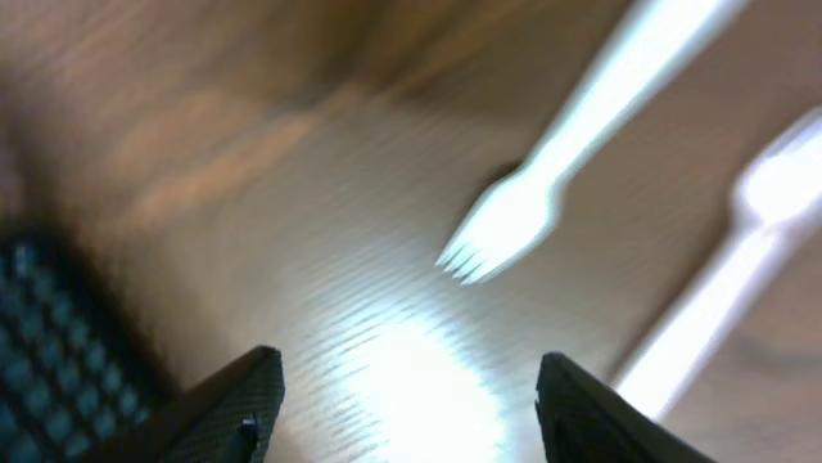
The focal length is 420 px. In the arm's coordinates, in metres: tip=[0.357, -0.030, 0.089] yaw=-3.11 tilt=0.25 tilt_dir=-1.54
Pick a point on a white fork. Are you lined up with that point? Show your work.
White fork: at (777, 190)
Where the gripper would land: (408, 267)
Gap right in the picture ≈ 0.165 m
Gap up in the picture ≈ 0.037 m
Picture right, in the arm's axes = (cos(yaw), sin(yaw)) = (cos(-3.11), sin(-3.11)) = (-1.000, -0.032)
Picture up, in the arm's axes = (-sin(yaw), cos(yaw)) = (0.032, -1.000)
Move = gap right * picture right + gap up * picture up = 0.165 * (-1.000, -0.032) + 0.037 * (0.032, -1.000) = (-0.164, -0.042) m
New position = tip + move = (0.357, -0.030) + (-0.164, -0.042) = (0.193, -0.072) m
Length of the move = sqrt((-0.164)^2 + (-0.042)^2) = 0.169 m
Lined up (within 0.02 m)? 0.169 >= 0.02, so no
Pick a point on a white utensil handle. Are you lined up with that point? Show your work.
White utensil handle: at (686, 338)
Where the gripper would land: (408, 267)
Gap right in the picture ≈ 0.135 m
Gap up in the picture ≈ -0.035 m
Picture right, in the arm's axes = (cos(yaw), sin(yaw)) = (cos(-3.11), sin(-3.11)) = (-1.000, -0.032)
Picture up, in the arm's axes = (-sin(yaw), cos(yaw)) = (0.032, -1.000)
Move = gap right * picture right + gap up * picture up = 0.135 * (-1.000, -0.032) + (-0.035) * (0.032, -1.000) = (-0.136, 0.031) m
New position = tip + move = (0.357, -0.030) + (-0.136, 0.031) = (0.221, 0.001) m
Length of the move = sqrt((-0.136)^2 + 0.031^2) = 0.139 m
Lined up (within 0.02 m)? 0.139 >= 0.02, so no
